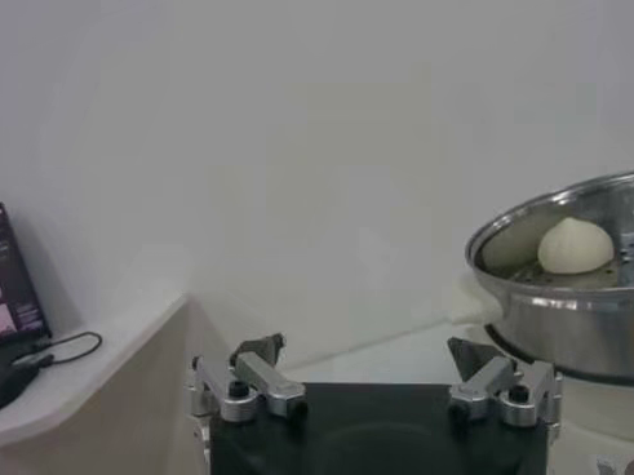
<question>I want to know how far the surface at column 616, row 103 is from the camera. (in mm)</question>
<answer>614 millimeters.</answer>
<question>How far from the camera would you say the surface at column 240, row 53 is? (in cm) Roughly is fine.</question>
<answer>69 centimeters.</answer>
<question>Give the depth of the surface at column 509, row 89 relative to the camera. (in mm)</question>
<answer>640 millimeters.</answer>
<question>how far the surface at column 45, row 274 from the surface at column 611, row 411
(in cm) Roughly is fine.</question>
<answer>88 centimeters.</answer>
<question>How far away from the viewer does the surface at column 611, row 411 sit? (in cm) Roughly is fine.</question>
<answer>29 centimeters.</answer>
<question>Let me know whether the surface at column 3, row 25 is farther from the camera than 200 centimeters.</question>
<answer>No.</answer>
